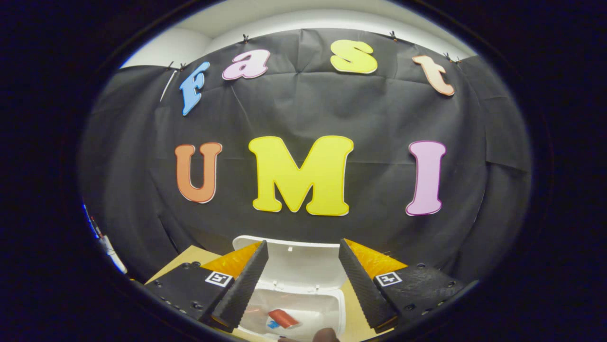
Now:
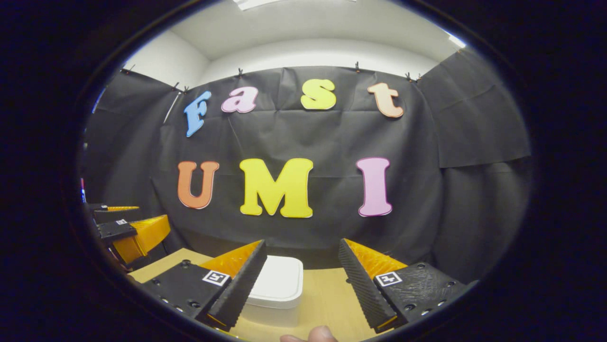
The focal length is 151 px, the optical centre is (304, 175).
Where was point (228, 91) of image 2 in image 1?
[231, 57]
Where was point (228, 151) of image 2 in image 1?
[233, 128]
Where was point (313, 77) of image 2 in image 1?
[343, 38]
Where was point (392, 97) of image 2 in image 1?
[440, 72]
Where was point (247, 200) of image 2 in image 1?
[261, 192]
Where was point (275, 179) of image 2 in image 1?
[299, 165]
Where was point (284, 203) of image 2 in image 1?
[312, 196]
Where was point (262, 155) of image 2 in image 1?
[280, 131]
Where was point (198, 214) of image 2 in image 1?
[203, 210]
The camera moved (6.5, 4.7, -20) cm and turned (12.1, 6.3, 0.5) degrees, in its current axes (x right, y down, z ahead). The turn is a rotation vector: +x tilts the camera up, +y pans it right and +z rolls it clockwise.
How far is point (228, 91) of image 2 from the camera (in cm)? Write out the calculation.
In image 1: (231, 57)
Lens distortion: too large to triangulate
Depth ≈ 77.6 cm
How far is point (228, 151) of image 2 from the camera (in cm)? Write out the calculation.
In image 1: (233, 128)
Lens distortion: too large to triangulate
Depth ≈ 71.9 cm
